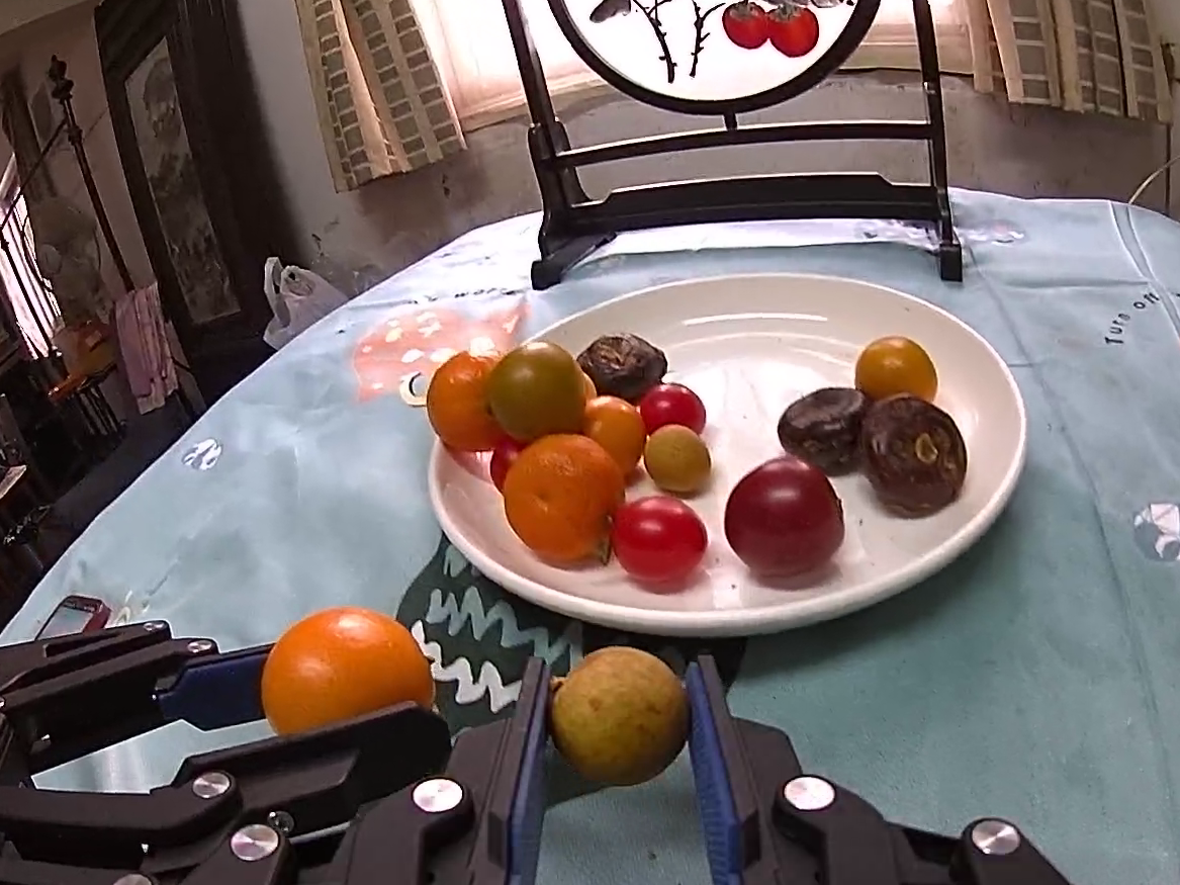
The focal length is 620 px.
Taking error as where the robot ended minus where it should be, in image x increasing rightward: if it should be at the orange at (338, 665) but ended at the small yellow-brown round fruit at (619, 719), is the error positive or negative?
Positive.
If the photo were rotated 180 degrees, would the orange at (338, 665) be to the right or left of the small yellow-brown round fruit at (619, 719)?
Right.
